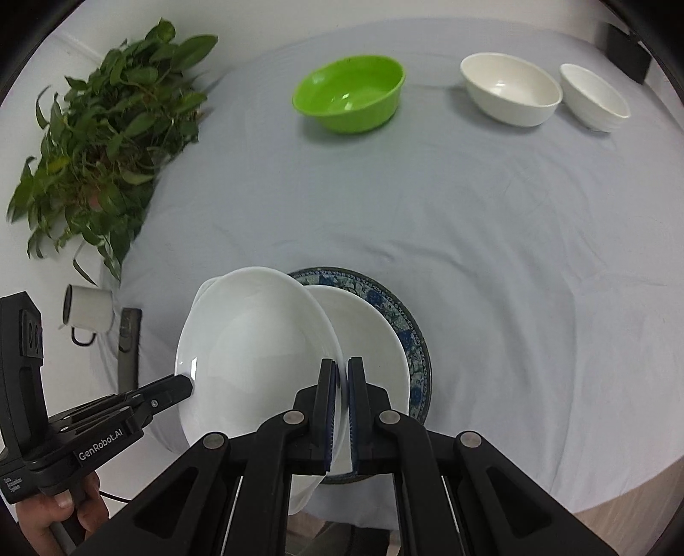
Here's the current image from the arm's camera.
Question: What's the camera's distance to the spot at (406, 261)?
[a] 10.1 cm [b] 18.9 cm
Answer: b

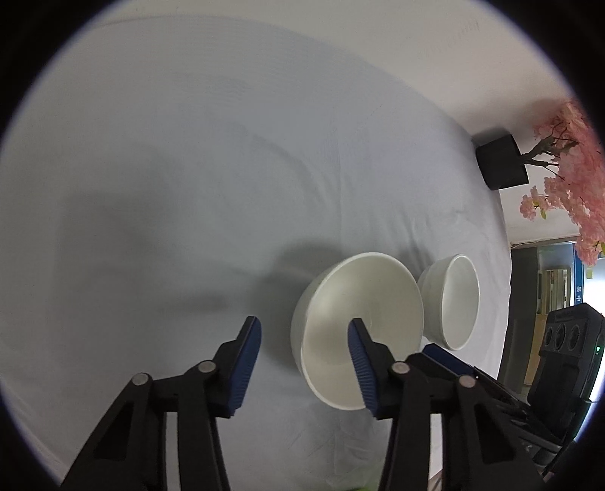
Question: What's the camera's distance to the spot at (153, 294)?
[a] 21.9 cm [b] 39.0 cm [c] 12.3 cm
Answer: c

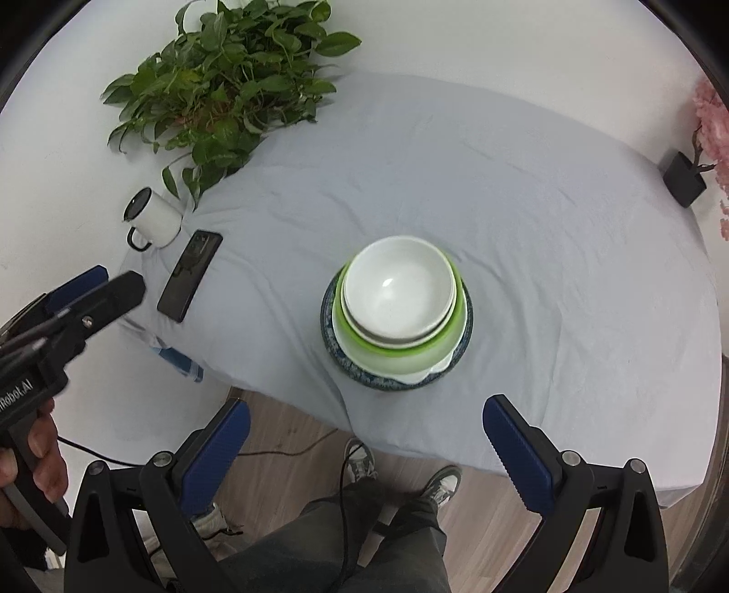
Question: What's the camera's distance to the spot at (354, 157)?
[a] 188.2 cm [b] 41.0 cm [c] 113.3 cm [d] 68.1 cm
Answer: b

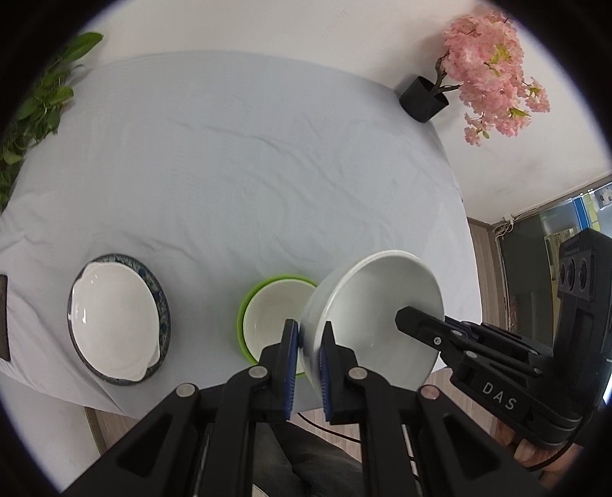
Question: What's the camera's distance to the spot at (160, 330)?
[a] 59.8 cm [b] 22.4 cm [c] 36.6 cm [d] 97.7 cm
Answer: b

